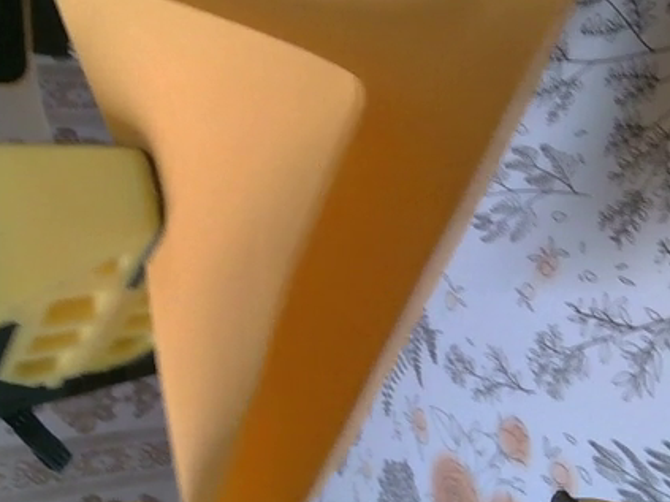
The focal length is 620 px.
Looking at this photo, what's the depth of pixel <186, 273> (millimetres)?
104

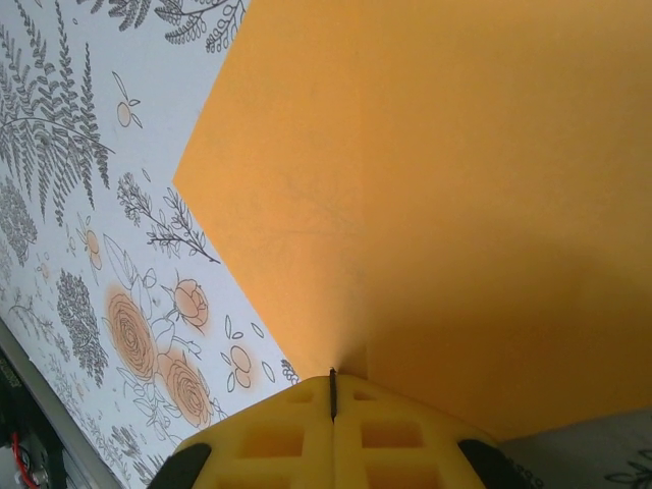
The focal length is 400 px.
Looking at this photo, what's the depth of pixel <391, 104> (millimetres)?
70

